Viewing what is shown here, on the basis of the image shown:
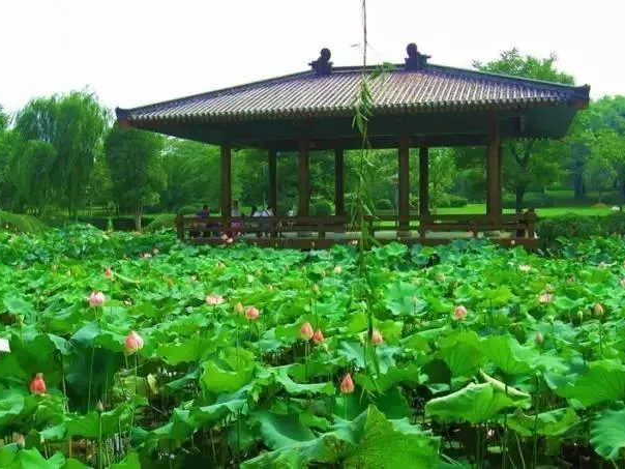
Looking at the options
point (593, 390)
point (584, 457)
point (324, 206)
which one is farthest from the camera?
point (324, 206)

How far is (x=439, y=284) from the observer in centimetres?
522

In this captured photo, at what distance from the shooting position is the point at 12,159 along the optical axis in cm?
3218

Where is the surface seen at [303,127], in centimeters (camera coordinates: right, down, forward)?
(-17, -201, 1431)

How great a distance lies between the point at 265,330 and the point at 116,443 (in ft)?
3.78

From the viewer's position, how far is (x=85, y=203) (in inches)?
1349

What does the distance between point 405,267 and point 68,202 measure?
2554cm

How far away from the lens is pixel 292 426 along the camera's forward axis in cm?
187

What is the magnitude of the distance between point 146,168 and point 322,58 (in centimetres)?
1881

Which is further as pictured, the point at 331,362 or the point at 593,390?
the point at 331,362

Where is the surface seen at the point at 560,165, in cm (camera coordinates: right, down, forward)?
(871, -244, 2664)

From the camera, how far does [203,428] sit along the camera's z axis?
207 centimetres

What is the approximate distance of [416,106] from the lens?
41.1 feet

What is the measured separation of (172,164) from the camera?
40.6 m

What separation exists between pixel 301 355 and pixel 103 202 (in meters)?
40.4

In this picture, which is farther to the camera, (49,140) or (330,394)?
(49,140)

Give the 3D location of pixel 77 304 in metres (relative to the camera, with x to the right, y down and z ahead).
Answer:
(-1.10, 0.33, 3.54)

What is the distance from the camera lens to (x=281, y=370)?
7.33ft

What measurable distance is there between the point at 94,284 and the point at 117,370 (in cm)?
300

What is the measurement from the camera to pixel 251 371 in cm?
204

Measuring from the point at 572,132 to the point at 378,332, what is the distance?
25383 mm

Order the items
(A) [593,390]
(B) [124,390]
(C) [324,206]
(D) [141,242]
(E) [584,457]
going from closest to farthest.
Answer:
(A) [593,390]
(E) [584,457]
(B) [124,390]
(D) [141,242]
(C) [324,206]

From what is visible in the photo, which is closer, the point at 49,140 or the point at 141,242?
the point at 141,242
